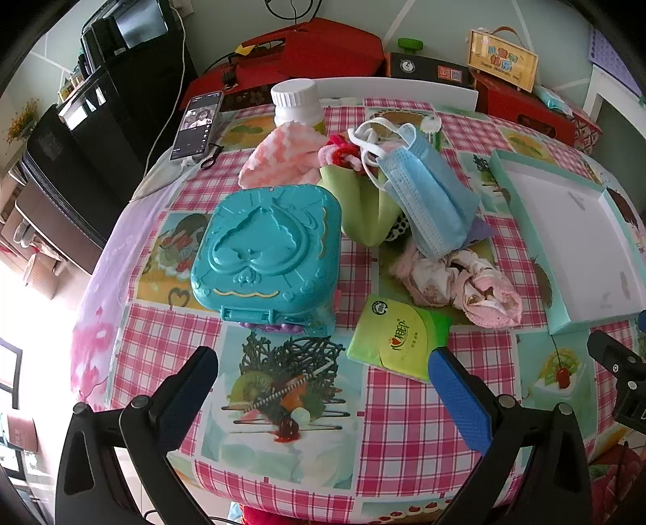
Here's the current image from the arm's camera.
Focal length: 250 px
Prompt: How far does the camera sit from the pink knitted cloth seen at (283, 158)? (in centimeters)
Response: 21.1

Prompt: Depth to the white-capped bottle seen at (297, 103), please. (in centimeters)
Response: 20.5

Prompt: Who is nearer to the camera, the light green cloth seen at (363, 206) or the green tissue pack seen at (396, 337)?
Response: green tissue pack

